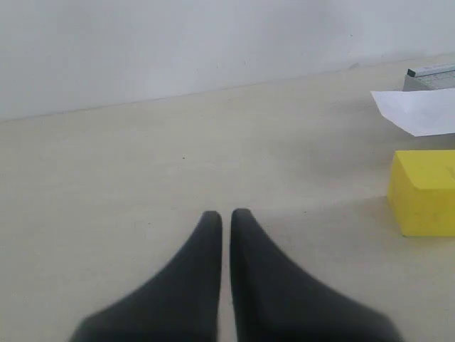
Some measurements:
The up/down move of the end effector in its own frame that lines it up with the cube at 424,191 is 6.7 centimetres down.
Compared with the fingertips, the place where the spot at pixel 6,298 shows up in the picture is lower.
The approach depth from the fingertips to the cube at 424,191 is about 18.0 centimetres.
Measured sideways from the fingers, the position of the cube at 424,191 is 17.3 centimetres to the right.
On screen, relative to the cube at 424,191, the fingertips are lower.
